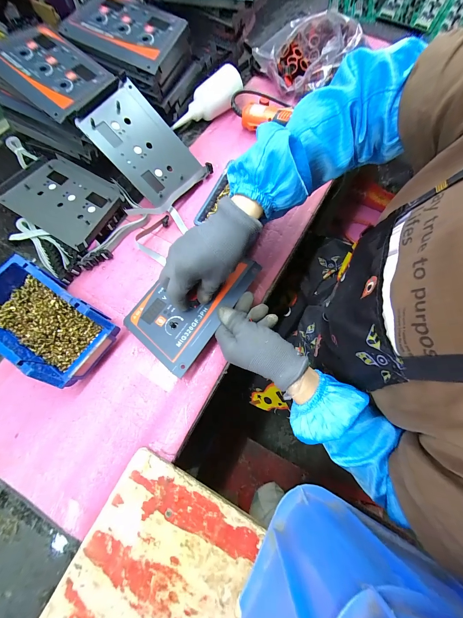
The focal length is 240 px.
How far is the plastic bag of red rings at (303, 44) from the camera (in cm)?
49.4
